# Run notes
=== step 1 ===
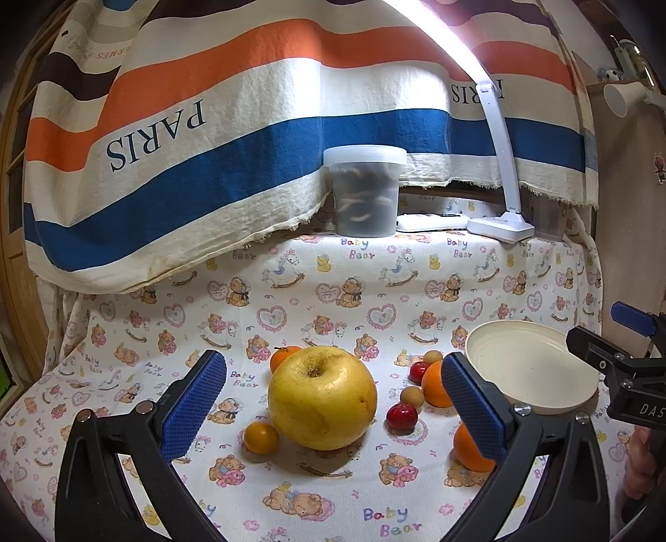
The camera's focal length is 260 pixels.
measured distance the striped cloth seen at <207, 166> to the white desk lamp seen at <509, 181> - 41 cm
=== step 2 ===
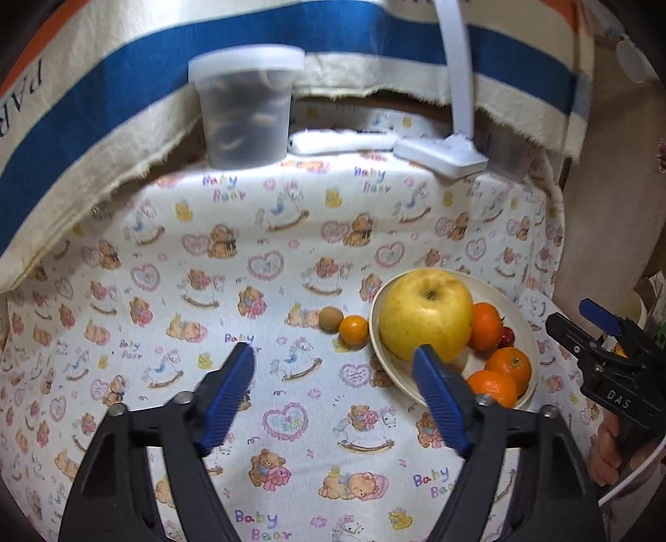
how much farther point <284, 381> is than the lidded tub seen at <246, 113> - 4 cm
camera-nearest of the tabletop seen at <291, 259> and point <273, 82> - point <273, 82>
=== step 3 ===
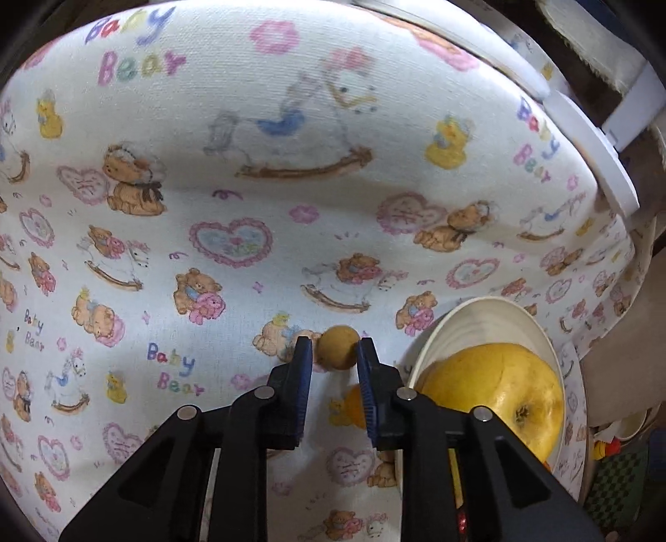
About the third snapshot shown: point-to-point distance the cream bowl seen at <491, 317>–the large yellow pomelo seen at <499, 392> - 10 cm
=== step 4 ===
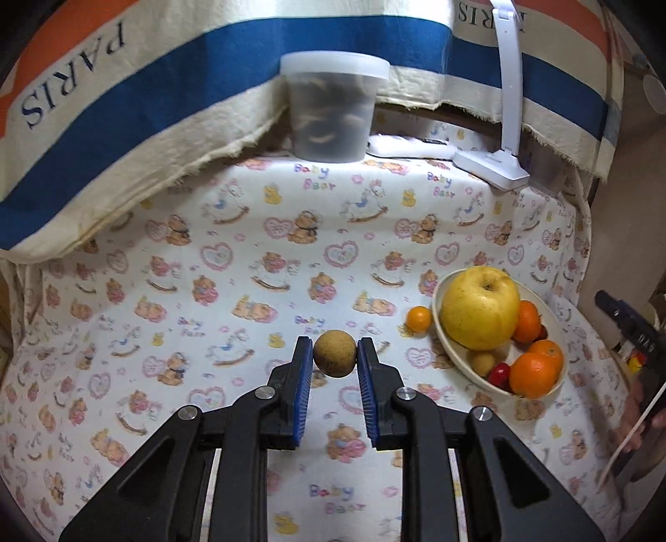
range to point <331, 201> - 23 cm
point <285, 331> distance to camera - 25 cm
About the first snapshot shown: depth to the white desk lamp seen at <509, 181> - 31 cm
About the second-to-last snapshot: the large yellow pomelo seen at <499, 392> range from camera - 8 cm
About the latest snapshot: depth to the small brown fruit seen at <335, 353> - 12 cm
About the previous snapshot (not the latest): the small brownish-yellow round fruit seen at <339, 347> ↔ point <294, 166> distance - 9 cm
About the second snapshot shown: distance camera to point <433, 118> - 30 cm
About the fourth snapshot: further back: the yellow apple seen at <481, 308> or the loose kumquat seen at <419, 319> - the loose kumquat
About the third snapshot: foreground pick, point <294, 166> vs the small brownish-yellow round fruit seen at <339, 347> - point <294, 166>
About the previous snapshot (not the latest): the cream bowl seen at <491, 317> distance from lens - 17 cm
